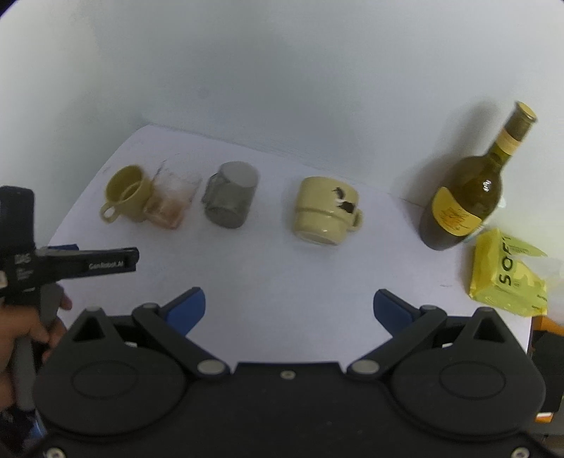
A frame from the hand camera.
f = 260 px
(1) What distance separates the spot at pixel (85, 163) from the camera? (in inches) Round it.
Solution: 19 inches
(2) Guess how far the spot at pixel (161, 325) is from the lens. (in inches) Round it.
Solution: 3 inches
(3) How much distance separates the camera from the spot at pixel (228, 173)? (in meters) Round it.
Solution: 0.38 meters
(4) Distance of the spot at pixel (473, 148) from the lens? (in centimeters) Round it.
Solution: 28 centimeters
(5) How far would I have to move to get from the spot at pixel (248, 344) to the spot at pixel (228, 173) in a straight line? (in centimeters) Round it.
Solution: 25 centimeters
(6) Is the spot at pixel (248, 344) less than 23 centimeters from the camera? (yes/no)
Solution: No
